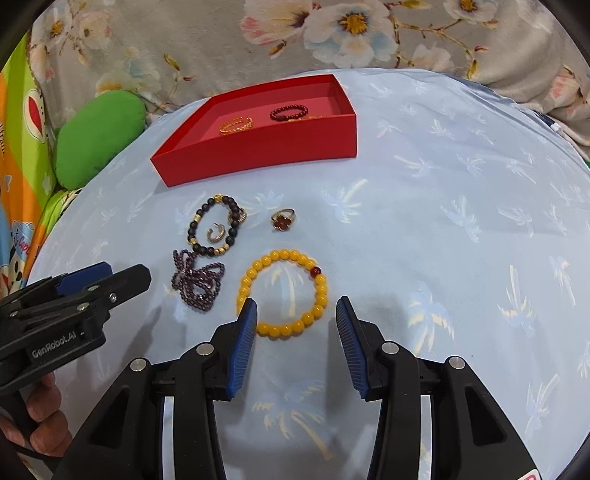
Can you tell how far the surface at (125,325) is from the camera?
1) 75 mm 2) 323 mm 3) 155 mm 4) 670 mm
3) 155 mm

What's the depth to the surface at (134,214)?
1) 251 mm 2) 527 mm
1) 251 mm

The red tray located at (257,145) is how far from the surface at (125,325)?
1) 214 mm 2) 129 mm
1) 214 mm

Between the surface at (152,213) and the surface at (439,266), which is at greater depth?
1) the surface at (439,266) 2) the surface at (152,213)
2) the surface at (152,213)

If you measured from the camera, how much farther would the surface at (324,48) be than the surface at (134,254)?
1) 213 mm 2) 452 mm 3) 101 mm
1) 213 mm

